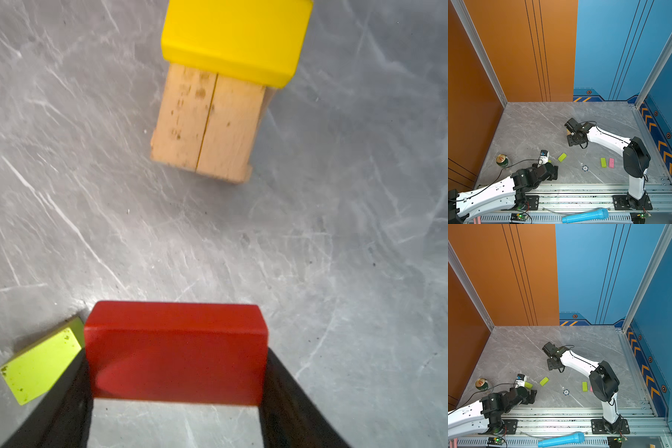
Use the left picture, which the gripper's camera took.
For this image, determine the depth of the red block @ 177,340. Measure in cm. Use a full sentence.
The red block @ 177,340 is at a depth of 8.2 centimetres.
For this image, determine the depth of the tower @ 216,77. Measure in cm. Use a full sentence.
The tower @ 216,77 is at a depth of 12.0 centimetres.
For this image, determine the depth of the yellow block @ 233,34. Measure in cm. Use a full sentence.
The yellow block @ 233,34 is at a depth of 10.8 centimetres.
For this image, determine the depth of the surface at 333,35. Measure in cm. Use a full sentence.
The surface at 333,35 is at a depth of 17.5 centimetres.
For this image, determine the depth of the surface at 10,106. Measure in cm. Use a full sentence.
The surface at 10,106 is at a depth of 14.8 centimetres.
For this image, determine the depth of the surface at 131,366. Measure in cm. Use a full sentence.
The surface at 131,366 is at a depth of 8.2 centimetres.
